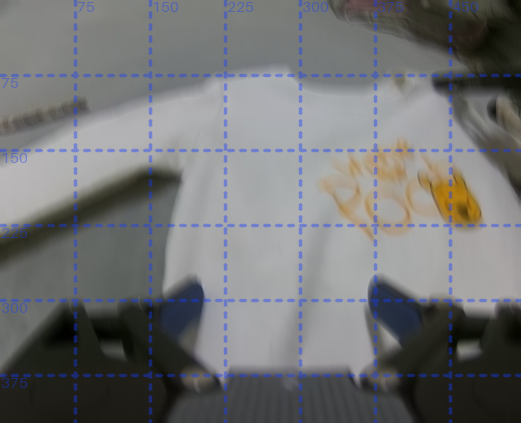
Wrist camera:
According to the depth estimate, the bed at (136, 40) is 15 inches from the camera.
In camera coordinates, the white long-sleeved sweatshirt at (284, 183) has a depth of 8 inches.
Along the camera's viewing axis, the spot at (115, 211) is 7 inches out.
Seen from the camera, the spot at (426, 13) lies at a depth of 27 inches.
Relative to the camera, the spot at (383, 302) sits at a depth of 5 inches.
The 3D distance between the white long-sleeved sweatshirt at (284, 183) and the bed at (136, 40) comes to 14 inches.
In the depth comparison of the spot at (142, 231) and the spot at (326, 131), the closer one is the spot at (142, 231).
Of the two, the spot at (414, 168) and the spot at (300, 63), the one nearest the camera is the spot at (414, 168).
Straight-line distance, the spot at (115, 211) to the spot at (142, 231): 1 inch.
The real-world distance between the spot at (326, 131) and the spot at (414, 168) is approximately 3 inches.
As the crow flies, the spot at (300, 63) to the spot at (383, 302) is 14 inches.
